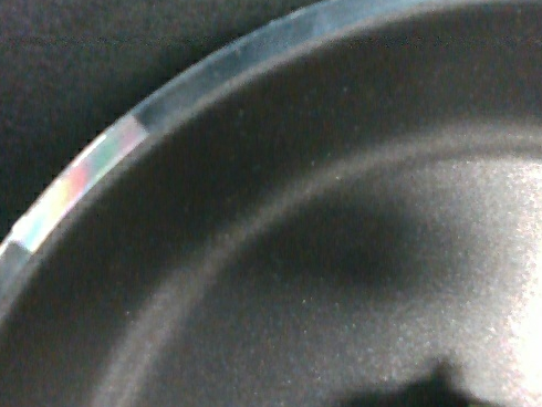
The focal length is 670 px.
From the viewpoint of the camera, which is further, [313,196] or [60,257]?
[313,196]

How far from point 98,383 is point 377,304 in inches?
2.49

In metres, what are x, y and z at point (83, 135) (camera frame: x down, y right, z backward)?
(-0.016, -0.043, -0.153)

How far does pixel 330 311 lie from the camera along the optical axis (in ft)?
0.50

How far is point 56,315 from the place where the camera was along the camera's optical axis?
5.07 inches

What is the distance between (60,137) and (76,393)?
0.186 ft

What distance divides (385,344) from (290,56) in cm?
7.0

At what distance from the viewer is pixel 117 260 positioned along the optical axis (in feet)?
0.44

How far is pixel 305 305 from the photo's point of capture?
152 millimetres

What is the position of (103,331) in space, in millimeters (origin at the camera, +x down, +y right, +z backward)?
(27, -35, -140)

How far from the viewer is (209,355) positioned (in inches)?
5.96

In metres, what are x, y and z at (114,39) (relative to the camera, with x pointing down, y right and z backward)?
(-0.037, -0.036, -0.153)

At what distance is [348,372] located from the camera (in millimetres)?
152

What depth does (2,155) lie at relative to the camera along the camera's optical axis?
0.15m

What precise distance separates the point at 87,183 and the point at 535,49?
8.6 centimetres

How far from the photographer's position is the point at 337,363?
0.15 m

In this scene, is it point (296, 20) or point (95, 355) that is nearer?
point (296, 20)

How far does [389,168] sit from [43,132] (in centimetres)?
7.9

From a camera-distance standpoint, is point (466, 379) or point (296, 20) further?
point (466, 379)

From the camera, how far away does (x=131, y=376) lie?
0.484 ft

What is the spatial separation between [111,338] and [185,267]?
22 millimetres
